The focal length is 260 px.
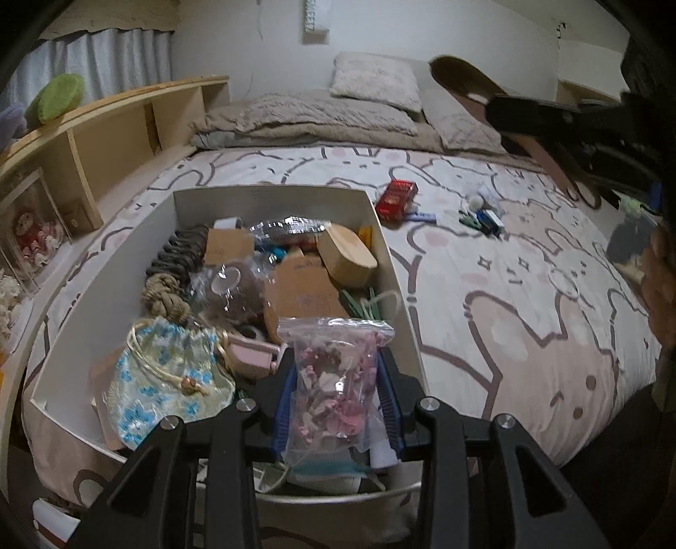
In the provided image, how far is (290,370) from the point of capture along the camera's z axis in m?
0.103

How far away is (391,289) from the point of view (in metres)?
0.191

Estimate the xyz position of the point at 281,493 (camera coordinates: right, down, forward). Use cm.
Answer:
(-3.4, 12.9, 12.5)

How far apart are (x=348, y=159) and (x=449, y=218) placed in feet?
1.263

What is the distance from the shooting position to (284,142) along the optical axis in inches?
31.26

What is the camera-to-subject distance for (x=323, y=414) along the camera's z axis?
109mm

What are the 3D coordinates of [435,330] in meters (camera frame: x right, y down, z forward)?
(0.116, 0.047, 0.286)

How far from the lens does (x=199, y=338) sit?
0.174m

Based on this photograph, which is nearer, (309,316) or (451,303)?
(309,316)

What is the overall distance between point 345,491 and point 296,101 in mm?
1040

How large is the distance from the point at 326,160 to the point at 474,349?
64.7 centimetres

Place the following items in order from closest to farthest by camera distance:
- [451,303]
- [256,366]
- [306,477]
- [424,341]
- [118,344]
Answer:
1. [306,477]
2. [256,366]
3. [118,344]
4. [424,341]
5. [451,303]

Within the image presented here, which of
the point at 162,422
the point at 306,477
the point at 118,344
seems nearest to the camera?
the point at 162,422

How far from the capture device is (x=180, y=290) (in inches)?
8.83

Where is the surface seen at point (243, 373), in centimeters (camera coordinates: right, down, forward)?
(-6.1, 5.5, 15.9)

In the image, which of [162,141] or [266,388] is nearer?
[266,388]

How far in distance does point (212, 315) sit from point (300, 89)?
129.9 cm

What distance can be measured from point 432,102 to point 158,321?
1.266 metres

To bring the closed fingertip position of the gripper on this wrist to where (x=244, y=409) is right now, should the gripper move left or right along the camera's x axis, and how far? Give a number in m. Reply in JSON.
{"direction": "left", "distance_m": 0.029}

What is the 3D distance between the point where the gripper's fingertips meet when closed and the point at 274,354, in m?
0.053

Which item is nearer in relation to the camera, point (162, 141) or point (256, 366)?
point (256, 366)

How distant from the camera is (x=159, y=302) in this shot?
192mm

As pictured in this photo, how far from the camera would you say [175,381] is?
15.2 cm

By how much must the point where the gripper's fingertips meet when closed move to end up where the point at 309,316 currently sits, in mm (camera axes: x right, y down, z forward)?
(-20, -15, 69)

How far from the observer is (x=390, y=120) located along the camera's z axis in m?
0.806

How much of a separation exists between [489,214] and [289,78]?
3.752 feet

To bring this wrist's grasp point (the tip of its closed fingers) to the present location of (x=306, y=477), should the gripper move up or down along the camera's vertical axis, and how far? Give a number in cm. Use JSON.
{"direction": "down", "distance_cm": 7.6}
